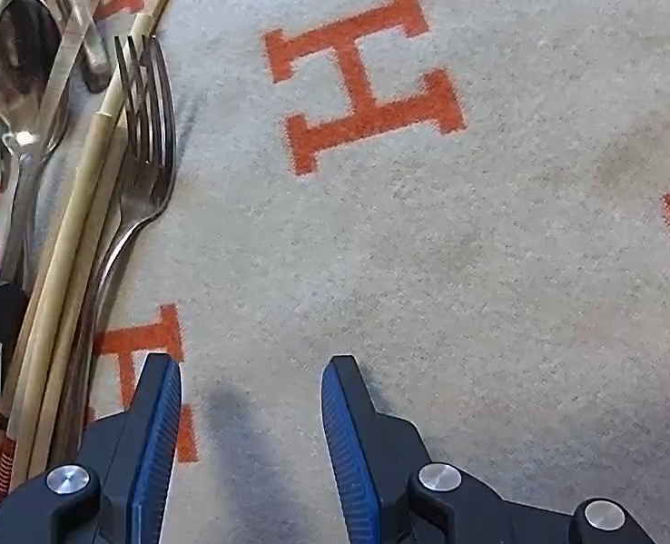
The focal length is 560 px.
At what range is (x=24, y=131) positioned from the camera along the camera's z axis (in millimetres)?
173

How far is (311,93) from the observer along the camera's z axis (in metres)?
0.143

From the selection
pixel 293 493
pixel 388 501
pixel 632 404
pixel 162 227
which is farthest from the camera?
pixel 162 227

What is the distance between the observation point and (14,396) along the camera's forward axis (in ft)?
0.524

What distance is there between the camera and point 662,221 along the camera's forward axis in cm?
10.9

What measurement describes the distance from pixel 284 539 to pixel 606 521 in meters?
0.088

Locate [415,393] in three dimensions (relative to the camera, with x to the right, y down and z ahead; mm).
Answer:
(19, 28, 127)

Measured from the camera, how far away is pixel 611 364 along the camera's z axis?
111 mm

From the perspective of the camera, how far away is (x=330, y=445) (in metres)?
0.111

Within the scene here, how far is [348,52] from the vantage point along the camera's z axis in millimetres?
140

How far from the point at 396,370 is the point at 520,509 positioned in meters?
0.052

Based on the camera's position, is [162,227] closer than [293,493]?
No

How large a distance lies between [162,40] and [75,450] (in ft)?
0.458

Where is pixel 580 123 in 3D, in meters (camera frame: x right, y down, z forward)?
(0.058, -0.033, 0.117)

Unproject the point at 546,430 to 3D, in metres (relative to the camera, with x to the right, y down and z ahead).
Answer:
(0.048, 0.035, 0.115)

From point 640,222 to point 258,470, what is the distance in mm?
111

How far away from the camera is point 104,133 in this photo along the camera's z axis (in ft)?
0.522

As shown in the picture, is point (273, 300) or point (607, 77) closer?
point (607, 77)

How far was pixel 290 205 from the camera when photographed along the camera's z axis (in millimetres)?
143

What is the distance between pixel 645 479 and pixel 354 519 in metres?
0.069

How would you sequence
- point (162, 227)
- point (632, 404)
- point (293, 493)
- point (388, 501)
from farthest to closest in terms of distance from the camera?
point (162, 227), point (293, 493), point (632, 404), point (388, 501)

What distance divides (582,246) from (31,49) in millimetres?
185
